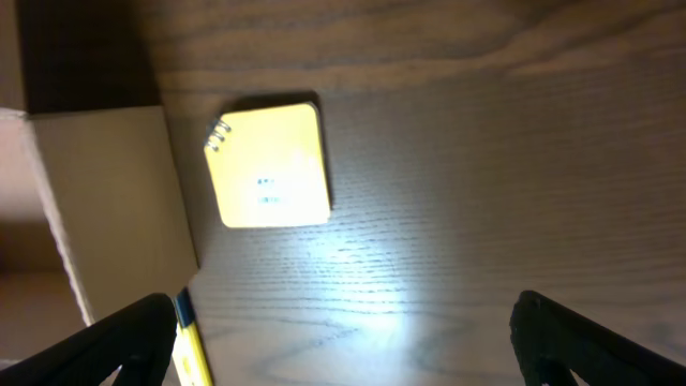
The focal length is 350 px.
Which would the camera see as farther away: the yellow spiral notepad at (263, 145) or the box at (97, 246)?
the yellow spiral notepad
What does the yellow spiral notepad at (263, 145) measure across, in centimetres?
7.8 centimetres
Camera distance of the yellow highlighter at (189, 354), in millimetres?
297 millimetres
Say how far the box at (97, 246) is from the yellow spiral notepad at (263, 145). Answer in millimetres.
107 millimetres
